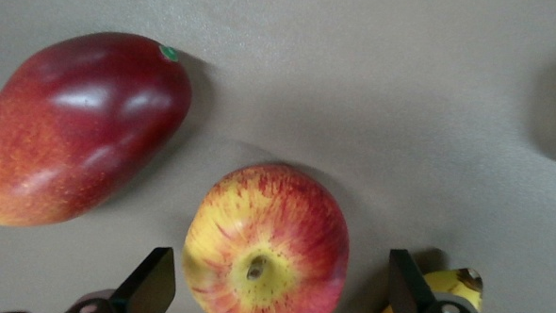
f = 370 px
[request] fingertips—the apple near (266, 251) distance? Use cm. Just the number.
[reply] 2.4
